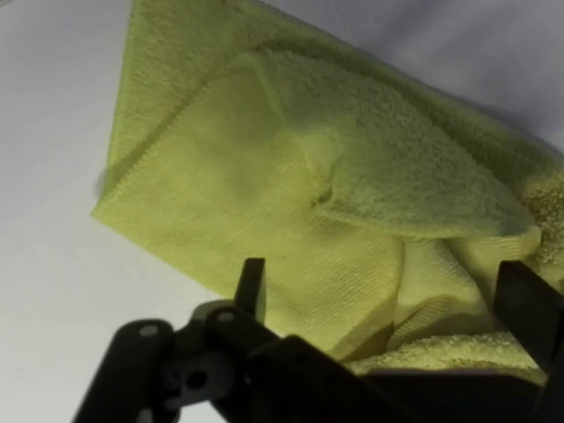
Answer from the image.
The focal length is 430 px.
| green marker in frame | No |
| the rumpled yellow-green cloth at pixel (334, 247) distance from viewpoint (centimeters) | 19.6 |
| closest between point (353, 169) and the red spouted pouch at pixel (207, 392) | Red spouted pouch not visible |
